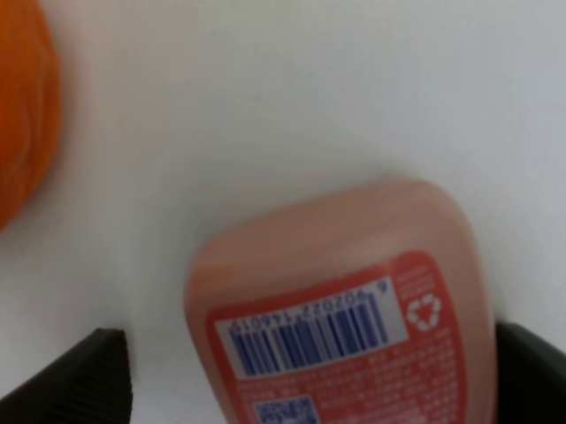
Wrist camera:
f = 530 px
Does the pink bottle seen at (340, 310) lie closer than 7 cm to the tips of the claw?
yes
